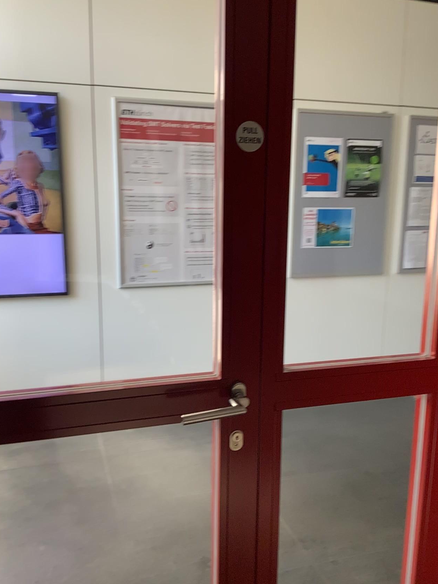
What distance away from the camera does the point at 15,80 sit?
3.42 metres

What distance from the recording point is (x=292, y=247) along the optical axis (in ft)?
13.7

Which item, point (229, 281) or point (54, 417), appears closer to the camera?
point (54, 417)

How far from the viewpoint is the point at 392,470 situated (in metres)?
3.08

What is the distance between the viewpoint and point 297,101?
400 centimetres

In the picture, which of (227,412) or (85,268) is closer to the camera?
(227,412)

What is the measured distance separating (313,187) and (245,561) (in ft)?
10.5

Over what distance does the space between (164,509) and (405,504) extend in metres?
1.13

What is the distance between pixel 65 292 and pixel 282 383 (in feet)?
8.91

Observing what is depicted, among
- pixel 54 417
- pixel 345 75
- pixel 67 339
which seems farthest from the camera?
pixel 345 75

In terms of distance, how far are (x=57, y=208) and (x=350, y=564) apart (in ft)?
8.67

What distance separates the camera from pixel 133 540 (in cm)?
242

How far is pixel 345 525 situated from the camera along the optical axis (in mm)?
2538

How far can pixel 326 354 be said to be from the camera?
4395 millimetres

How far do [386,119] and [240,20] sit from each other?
11.4ft

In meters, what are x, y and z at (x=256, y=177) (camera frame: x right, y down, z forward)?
(0.08, -0.24, 1.17)

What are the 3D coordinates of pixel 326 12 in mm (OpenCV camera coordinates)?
(752, -1949, 3934)

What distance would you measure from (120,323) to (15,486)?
131 cm

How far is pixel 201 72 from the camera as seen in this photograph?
3.75 m

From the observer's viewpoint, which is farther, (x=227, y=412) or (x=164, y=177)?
(x=164, y=177)

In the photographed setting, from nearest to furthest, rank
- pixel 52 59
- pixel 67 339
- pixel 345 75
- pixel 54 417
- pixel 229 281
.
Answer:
pixel 54 417
pixel 229 281
pixel 52 59
pixel 67 339
pixel 345 75

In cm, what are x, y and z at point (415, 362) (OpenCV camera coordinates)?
(48, 17, 136)

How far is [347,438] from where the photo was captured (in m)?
3.43
